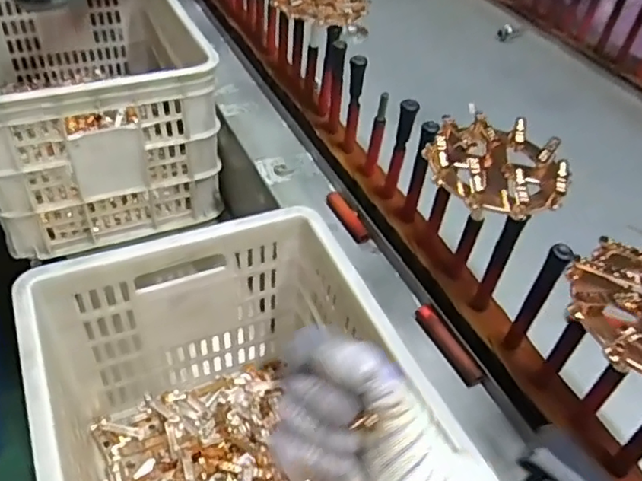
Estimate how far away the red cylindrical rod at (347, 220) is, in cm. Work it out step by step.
Opposite edges: (329, 192), (366, 241)
True size ≈ 7.8 cm
Size in the image = √((366 − 329)² + (241 − 192)²) = 61 px
Focal length ≈ 580 px
Depth = focal length × true size / size in the image = 580 × 7.8 / 61 = 74.2 cm
